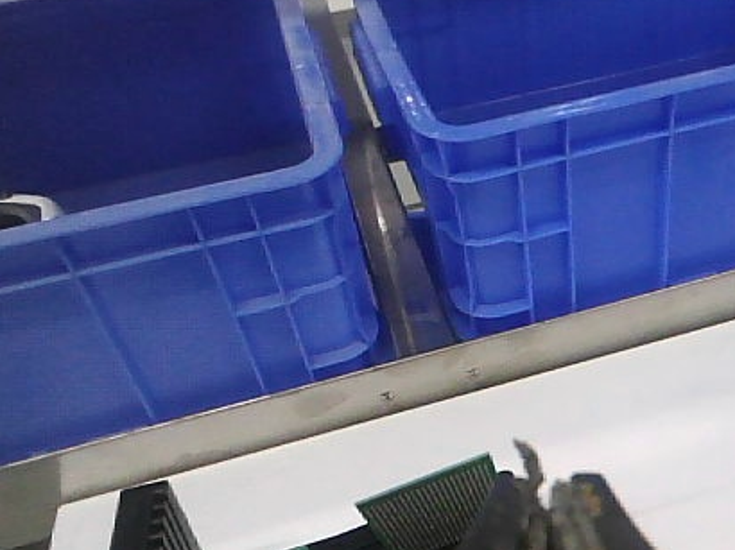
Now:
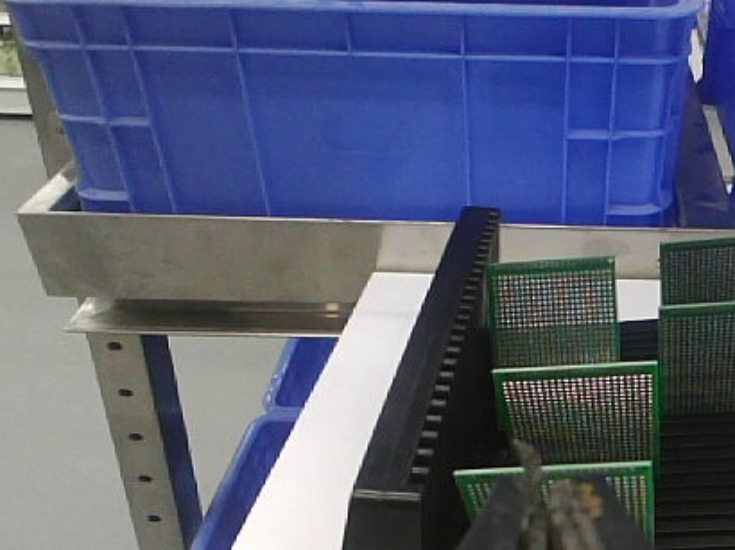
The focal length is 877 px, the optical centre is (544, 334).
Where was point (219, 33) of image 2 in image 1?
out of view
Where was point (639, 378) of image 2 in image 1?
out of view
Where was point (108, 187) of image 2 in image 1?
out of view
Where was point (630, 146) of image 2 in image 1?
[312, 300]
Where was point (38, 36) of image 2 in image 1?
out of view
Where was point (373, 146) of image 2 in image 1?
[3, 383]
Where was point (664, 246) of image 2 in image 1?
[360, 502]
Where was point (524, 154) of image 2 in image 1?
[193, 341]
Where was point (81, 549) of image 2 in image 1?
out of view
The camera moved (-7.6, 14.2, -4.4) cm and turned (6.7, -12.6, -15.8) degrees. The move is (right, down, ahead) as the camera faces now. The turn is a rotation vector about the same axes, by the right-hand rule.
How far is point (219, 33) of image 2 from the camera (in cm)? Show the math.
Match in image 1: out of view, so can't triangulate
Estimated depth ≈ 52.7 cm
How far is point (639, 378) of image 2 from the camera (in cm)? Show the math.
Match in image 1: out of view, so can't triangulate
Estimated depth ≈ 31.6 cm
